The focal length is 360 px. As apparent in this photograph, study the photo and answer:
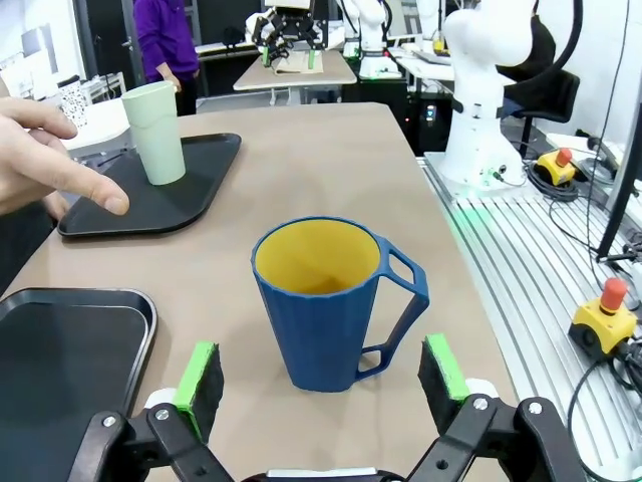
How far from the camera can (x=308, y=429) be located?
0.238 metres

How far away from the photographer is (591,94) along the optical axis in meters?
2.077

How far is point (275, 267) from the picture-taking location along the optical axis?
0.755 ft

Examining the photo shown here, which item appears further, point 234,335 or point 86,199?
point 86,199

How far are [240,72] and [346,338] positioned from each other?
166.97 inches

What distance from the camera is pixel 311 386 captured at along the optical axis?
256 millimetres

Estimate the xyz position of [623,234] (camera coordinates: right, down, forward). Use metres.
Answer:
(0.668, -0.027, 0.601)

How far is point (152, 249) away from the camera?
41.6 cm

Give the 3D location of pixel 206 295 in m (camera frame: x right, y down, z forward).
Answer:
(-0.115, 0.049, 0.351)

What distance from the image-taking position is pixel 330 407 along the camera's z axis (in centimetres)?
25.2

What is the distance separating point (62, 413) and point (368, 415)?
258 mm

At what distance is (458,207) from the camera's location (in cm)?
73.2

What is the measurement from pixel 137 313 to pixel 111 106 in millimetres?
1239

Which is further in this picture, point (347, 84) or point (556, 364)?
point (347, 84)

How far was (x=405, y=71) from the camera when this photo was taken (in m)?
1.727

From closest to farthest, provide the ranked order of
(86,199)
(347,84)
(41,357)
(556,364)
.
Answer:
(41,357)
(556,364)
(86,199)
(347,84)

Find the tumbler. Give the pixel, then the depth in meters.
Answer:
[155, 134], 0.505 meters

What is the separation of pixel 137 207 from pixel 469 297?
465 mm

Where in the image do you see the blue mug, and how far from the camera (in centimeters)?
(331, 302), 18.6 centimeters
